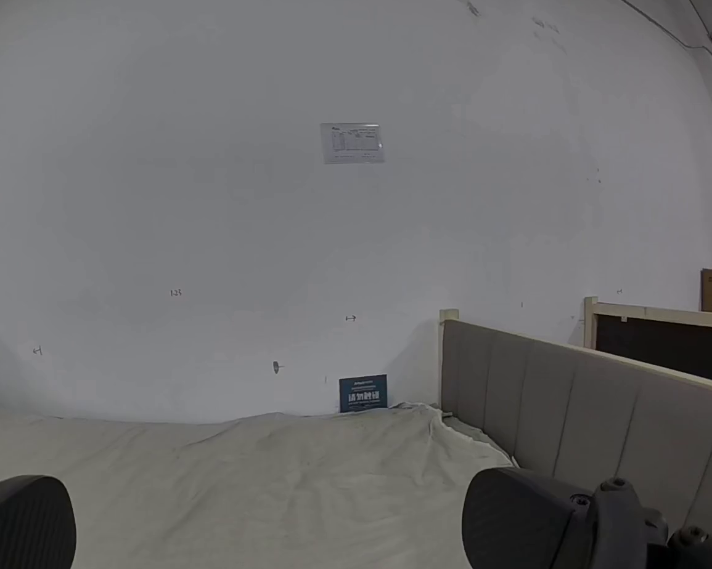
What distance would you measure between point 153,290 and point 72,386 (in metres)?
0.535

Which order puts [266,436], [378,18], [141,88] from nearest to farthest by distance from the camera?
[266,436]
[141,88]
[378,18]

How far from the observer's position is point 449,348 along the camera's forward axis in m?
1.138

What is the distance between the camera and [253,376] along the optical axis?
1160 millimetres

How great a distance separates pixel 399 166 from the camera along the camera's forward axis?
4.200 ft

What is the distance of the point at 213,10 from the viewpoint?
43.96 inches

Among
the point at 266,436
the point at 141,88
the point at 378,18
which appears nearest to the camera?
the point at 266,436

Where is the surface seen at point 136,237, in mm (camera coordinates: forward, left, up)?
(1066, 769, 180)

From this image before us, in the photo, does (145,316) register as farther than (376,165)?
No

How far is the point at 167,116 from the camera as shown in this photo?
1086 millimetres

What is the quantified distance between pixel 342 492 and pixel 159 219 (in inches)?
41.26

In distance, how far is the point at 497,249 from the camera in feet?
4.508

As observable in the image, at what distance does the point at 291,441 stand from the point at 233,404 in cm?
33.3

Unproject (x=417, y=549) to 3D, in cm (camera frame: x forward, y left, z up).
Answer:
(48.3, -13.1, -44.1)

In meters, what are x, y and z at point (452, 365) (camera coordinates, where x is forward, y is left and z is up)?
(1.108, -0.320, -0.256)

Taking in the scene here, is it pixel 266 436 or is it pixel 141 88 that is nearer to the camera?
pixel 266 436

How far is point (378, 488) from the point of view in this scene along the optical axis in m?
0.685

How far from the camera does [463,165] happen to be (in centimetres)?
134.1

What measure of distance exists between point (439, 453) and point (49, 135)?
1.800 m

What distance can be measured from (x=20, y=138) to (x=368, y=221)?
1535mm

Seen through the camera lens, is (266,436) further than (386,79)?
No

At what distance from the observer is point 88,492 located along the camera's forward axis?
0.534 m

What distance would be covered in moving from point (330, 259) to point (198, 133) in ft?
2.206
